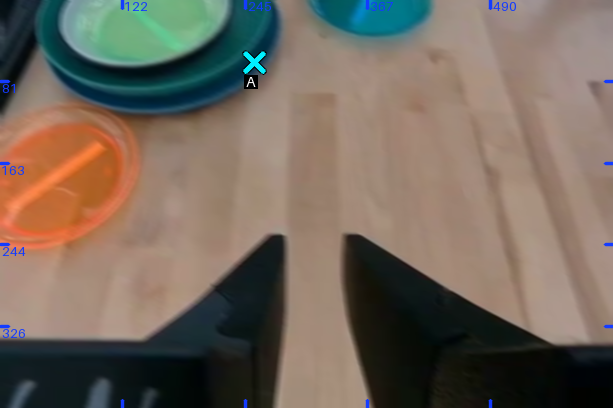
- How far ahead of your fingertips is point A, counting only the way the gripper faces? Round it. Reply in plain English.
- About 37 centimetres.
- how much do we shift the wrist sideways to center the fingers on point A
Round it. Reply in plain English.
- For point A: 4 centimetres left.
